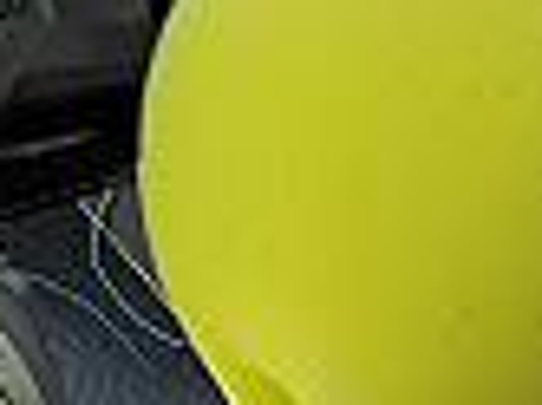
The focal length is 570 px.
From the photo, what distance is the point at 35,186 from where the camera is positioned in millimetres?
257

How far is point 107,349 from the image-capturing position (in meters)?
1.099

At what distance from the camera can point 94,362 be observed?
1.128 m

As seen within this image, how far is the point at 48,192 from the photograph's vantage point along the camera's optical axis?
265 millimetres

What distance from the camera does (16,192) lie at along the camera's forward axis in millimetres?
250

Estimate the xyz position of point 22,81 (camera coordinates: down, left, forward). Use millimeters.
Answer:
(-51, 104, 241)

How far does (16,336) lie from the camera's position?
28.93 inches

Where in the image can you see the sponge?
(440, 173)

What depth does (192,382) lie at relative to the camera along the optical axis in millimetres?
1028

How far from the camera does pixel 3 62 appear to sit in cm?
23.5
